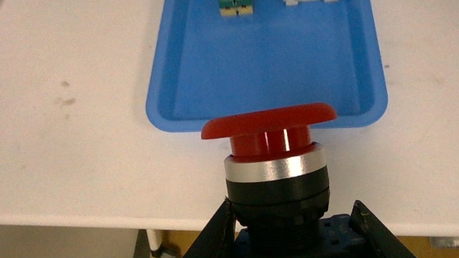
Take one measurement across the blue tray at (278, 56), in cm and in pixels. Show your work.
Real size: about 25.9 cm
Edges: (159, 32), (375, 32)
Size in pixels = 375 - 159 = 216 px
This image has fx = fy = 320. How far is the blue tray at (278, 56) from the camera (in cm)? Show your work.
Distance = focal length * real size / size in pixels = 320 * 25.9 / 216 = 38.4 cm
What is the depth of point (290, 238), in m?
0.081
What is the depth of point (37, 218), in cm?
34.8
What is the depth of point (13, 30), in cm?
47.4
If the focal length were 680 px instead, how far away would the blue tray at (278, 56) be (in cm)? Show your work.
Distance = focal length * real size / size in pixels = 680 * 25.9 / 216 = 81.5 cm
